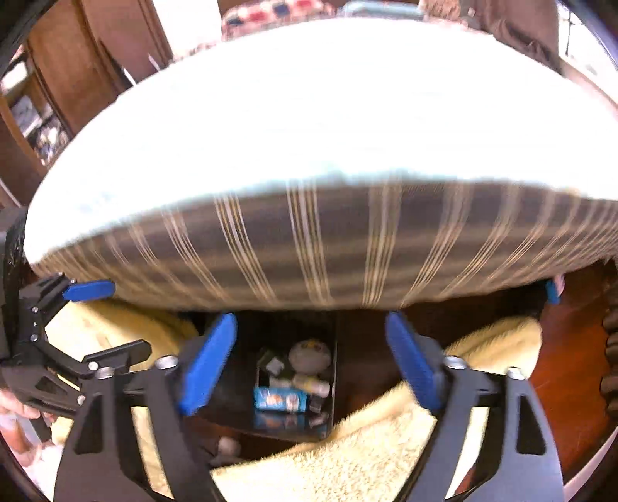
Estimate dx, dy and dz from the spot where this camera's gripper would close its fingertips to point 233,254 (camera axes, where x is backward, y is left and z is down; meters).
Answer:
(-0.008, 0.045, -0.036)

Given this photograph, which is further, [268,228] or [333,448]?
[333,448]

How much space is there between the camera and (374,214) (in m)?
0.11

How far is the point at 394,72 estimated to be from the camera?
90 mm

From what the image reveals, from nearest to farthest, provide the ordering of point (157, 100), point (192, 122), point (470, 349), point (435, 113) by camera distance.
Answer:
point (435, 113)
point (192, 122)
point (157, 100)
point (470, 349)

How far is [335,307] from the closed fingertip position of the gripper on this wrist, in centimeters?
6.8

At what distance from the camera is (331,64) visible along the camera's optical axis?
4.02 inches

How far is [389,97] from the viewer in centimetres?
9.0

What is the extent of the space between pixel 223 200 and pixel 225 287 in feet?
0.25

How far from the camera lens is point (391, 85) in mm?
89

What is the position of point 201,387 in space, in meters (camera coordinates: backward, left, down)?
(-0.066, 0.036, 0.046)

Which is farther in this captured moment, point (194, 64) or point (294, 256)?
point (194, 64)

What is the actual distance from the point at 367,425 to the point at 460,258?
26.2 cm

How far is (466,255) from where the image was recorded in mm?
129

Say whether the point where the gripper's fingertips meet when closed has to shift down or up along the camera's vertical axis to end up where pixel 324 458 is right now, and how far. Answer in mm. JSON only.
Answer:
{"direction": "down", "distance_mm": 206}

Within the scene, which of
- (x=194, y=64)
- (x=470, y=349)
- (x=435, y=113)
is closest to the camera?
(x=435, y=113)

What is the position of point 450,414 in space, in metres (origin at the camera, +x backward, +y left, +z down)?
(-0.043, -0.037, 0.042)

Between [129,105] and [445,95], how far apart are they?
14.70 inches

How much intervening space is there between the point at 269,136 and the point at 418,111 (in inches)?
2.86

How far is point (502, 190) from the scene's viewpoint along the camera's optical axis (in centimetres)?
8.9

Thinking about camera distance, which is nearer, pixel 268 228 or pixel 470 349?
pixel 268 228

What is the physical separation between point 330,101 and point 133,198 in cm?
13.1

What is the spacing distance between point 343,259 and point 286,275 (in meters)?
0.04

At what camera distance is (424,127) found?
0.295 feet

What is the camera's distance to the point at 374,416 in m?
0.28

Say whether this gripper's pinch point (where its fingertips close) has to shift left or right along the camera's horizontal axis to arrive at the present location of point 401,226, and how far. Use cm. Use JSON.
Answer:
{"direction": "right", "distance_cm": 4.6}

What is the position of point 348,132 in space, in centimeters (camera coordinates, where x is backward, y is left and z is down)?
(-9.7, -1.8, -5.5)
